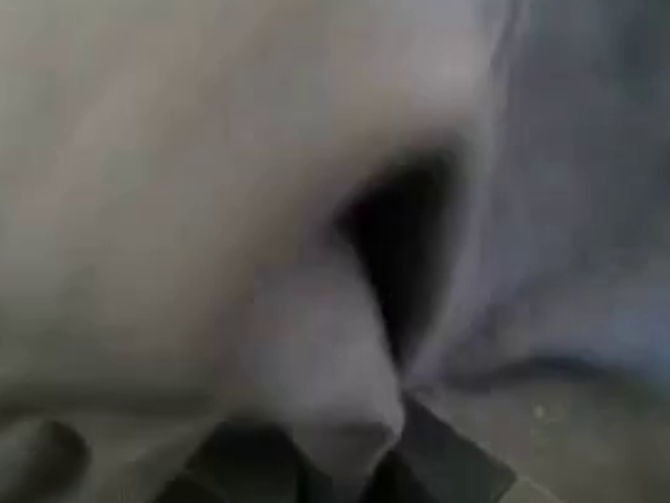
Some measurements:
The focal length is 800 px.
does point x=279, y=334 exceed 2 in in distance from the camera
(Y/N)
Y
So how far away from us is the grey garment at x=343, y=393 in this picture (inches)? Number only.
3
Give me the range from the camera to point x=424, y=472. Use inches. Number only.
3
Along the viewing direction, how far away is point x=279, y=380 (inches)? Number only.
3
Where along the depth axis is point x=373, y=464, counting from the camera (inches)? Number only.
3
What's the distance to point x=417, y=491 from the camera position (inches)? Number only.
3
